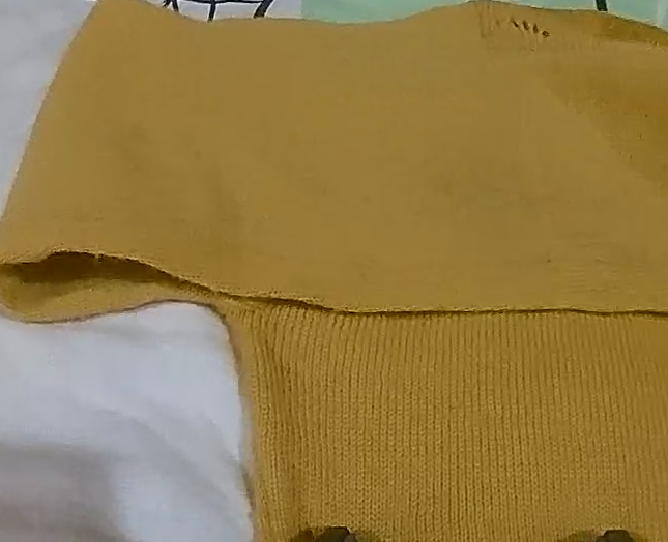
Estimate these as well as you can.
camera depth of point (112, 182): 19.3 cm
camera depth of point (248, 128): 21.7 cm
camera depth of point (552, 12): 27.7 cm
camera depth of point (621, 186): 20.4 cm
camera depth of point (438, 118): 22.3 cm
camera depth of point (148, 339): 17.0 cm
